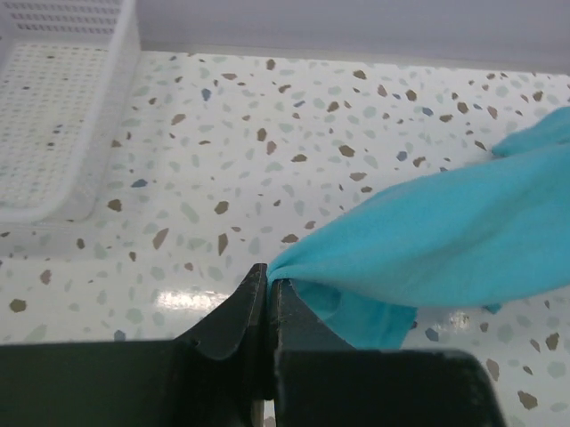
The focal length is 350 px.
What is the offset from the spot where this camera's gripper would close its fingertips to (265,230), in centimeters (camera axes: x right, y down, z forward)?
(-2.1, -0.7, 26.2)

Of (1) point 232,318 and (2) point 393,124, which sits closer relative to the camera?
(1) point 232,318

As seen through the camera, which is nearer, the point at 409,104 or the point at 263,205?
the point at 263,205

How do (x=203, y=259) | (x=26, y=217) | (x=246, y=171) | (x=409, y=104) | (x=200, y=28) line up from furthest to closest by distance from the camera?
(x=200, y=28) > (x=409, y=104) > (x=246, y=171) > (x=203, y=259) > (x=26, y=217)

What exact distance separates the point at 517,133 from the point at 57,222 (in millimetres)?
562

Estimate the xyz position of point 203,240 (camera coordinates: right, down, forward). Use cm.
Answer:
(-10.2, 2.8, 40.6)

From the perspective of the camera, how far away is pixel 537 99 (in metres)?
0.48

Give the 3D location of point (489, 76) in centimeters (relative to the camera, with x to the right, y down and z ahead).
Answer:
(28.4, -20.1, 49.1)

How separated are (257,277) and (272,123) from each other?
368 millimetres

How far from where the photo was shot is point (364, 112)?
1.539ft

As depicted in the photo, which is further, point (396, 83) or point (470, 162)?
point (396, 83)

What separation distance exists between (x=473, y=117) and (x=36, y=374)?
0.53 m

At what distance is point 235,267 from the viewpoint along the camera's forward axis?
39.5 centimetres

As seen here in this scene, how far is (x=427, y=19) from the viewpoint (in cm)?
47.0

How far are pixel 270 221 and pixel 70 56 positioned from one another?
0.39 m

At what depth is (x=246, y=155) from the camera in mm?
446

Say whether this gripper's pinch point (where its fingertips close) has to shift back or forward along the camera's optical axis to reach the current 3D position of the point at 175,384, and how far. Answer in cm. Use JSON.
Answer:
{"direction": "back", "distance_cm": 11.5}

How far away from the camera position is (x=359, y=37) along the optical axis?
50.7 cm

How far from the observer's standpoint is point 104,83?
36.1cm

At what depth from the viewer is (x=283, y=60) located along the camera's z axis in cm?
50.0

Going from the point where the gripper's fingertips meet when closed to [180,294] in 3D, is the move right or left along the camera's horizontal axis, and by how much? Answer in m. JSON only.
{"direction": "left", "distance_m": 0.114}

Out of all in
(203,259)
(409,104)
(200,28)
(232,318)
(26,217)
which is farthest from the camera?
(200,28)

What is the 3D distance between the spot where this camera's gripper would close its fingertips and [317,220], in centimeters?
27.0

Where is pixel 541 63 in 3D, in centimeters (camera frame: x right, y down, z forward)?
(37.1, -22.7, 50.9)

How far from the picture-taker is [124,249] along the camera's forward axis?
40.2 centimetres

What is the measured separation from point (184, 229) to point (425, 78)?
389 mm

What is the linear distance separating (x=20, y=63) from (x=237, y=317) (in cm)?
60.1
